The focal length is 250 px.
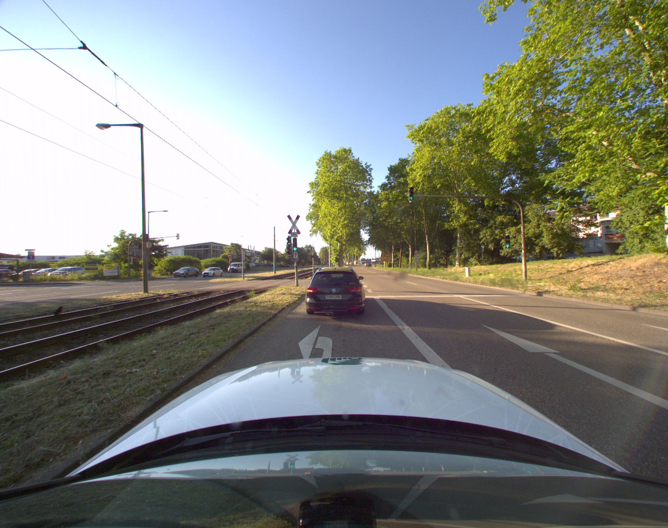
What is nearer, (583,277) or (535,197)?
(583,277)

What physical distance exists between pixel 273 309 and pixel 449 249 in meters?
48.8

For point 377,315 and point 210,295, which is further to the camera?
point 210,295

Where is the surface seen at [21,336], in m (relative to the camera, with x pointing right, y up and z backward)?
(-8.00, -1.83, -6.29)

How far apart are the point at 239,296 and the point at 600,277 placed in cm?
1803

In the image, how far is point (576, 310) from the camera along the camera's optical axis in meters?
7.78

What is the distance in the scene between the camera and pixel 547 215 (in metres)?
26.8

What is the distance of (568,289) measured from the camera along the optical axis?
35.0ft

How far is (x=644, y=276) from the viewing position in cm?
1061

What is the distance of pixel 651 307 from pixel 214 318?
12733 millimetres

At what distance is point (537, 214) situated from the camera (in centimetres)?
2661

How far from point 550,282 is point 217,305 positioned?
16.2 metres

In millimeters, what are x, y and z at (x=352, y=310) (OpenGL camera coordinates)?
(372, -1278, -6713)

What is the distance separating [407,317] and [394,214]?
131 ft

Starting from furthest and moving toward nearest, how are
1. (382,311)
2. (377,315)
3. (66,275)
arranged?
(66,275) → (382,311) → (377,315)

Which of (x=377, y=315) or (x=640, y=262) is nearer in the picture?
(x=377, y=315)

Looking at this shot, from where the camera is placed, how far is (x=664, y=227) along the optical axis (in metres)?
11.2

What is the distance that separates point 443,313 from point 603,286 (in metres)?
9.03

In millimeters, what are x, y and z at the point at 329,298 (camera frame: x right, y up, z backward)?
(-252, -969, -6829)

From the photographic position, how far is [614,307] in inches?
319

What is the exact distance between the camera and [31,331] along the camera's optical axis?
6.61 meters

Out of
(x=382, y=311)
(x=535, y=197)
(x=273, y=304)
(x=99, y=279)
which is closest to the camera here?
(x=382, y=311)

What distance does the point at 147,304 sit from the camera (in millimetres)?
11760
